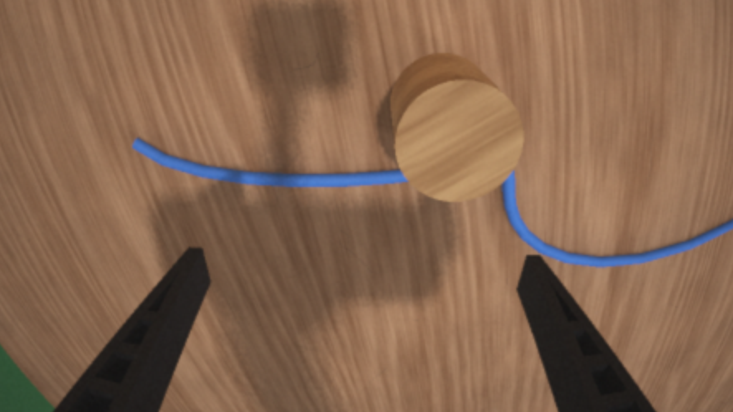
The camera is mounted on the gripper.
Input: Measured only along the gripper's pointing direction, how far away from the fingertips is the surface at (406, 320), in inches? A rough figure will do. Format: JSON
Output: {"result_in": 4}
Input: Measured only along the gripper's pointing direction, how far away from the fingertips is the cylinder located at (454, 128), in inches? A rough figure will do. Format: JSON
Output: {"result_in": 2}
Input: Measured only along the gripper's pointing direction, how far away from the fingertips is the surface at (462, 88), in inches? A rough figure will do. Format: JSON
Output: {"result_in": 2}
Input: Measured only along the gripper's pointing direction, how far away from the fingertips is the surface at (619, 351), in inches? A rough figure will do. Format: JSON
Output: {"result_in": 4}
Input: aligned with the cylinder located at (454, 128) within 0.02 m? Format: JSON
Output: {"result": false}
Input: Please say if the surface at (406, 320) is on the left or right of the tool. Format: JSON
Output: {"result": "right"}
